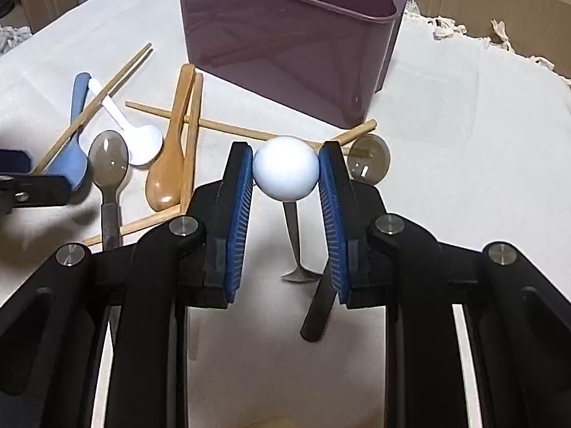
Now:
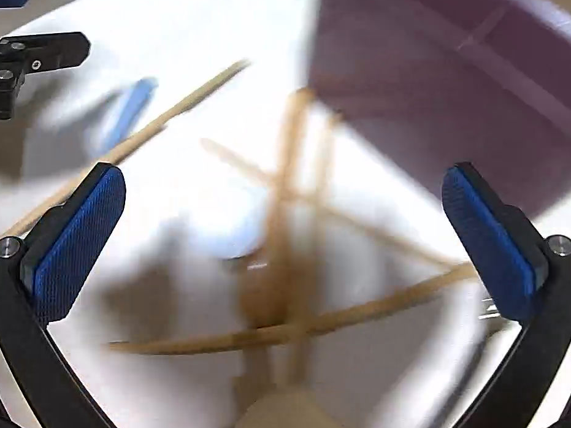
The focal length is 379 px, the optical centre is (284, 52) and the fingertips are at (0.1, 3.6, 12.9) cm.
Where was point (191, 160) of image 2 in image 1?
[120, 115]
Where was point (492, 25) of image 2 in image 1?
out of view
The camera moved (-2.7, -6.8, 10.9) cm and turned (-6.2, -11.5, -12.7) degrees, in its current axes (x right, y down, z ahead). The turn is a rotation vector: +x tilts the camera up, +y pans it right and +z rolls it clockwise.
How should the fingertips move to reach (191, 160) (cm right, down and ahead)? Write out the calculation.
Same point in image 1: (120, 115)
Lens distortion: significant, but it mostly cancels in the depth
Without the rotation = (120, 115) rotated by (6.2, 11.5, 12.7) degrees = (200, 44)
Shift in y = 44 - 160 = -116 px
Pixels from centre = 44 - 52 = -8 px
Depth = (focal length * move down - pixels from centre * move ahead) / shift = (379 * (-6.8) - (-8) * 10.9) / (-116) = (-2577.2 - (-87.2)) / (-116) = -2490 / (-116) = 21.5 cm
Right of the camera: about -5.6 cm
Down from the camera: about 6.5 cm
From the fingertips = (right, down, depth) - fingertips = (-5.6, 6.5, 21.5) - (0.1, 3.6, 12.9) = (-5.7, 2.9, 8.6) cm
Would closing now pinch that exact spot? no
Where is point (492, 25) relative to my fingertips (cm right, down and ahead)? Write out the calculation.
Same point in image 1: out of view, so can't triangulate
Estimated depth: about 20.2 cm
Right of the camera: about 12.5 cm
Down from the camera: about -1.6 cm
From the fingertips = (right, down, depth) - fingertips = (12.5, -1.6, 20.2) - (0.1, 3.6, 12.9) = (12.4, -5.2, 7.3) cm
Would closing now pinch that exact spot? no
